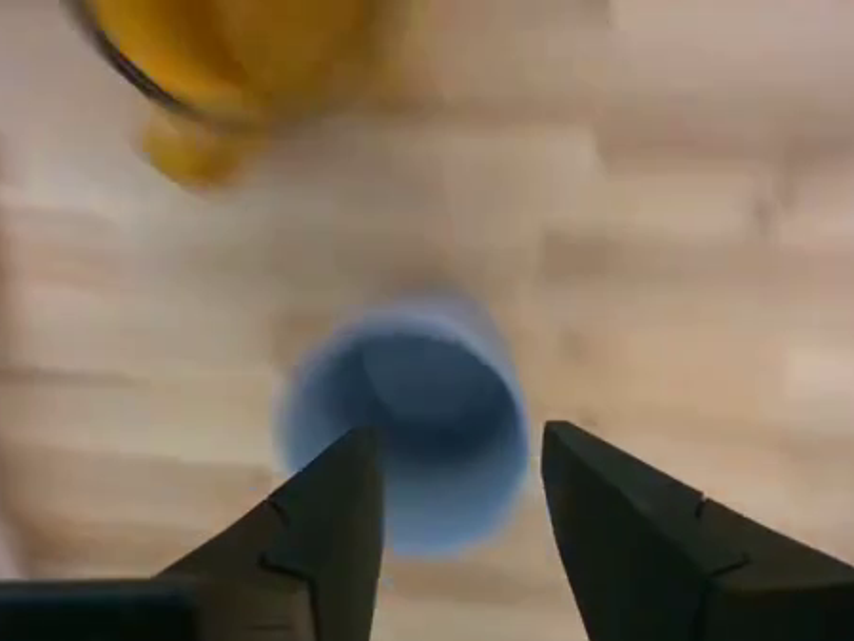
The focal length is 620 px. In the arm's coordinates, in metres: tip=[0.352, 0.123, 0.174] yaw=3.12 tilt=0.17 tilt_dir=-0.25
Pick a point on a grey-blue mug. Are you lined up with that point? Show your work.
Grey-blue mug: at (406, 428)
Where the gripper would land: (511, 258)
Error right in the picture ≈ -0.043 m
Error up in the picture ≈ -0.073 m
Picture right, in the arm's axes = (cos(yaw), sin(yaw)) = (cos(3.12), sin(3.12)) = (-1.000, 0.022)
Picture up, in the arm's axes = (-sin(yaw), cos(yaw)) = (-0.022, -1.000)
Move = error right × picture right + error up × picture up = -0.043 × (-1.000, 0.022) + (-0.073) × (-0.022, -1.000) = (0.045, 0.072) m
Goal = tip + move = (0.352, 0.123) + (0.045, 0.072) = (0.397, 0.195) m
Length of the move = √(0.045² + 0.072²) = 0.085 m
Lined up (within 0.02 m)? 0.085 ≥ 0.02, so no
